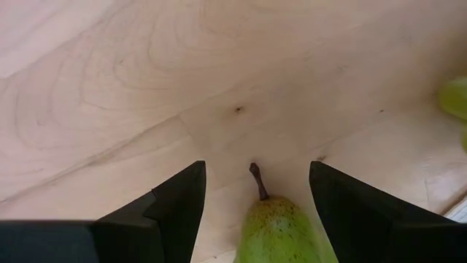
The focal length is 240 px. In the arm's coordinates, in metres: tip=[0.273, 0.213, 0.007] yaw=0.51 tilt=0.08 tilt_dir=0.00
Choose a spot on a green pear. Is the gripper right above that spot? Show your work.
Green pear: at (276, 230)
Going straight down, the gripper lands at: (254, 165)
Gap right in the image: about 0.008 m
Gap up in the image: about -0.021 m
Image right, in the arm's axes = (cos(yaw), sin(yaw)) = (cos(0.51), sin(0.51)) = (0.873, 0.488)
Image up, in the arm's axes = (-sin(yaw), cos(yaw)) = (-0.488, 0.873)
Move = gap right * image right + gap up * image up = 0.008 * (0.873, 0.488) + (-0.021) * (-0.488, 0.873) = (0.017, -0.014) m
Goal = tip + move = (0.273, 0.213) + (0.017, -0.014) = (0.290, 0.199) m
Length of the move = sqrt(0.017^2 + (-0.014)^2) = 0.022 m
Lined up (within 0.02 m)? 0.022 >= 0.02, so no
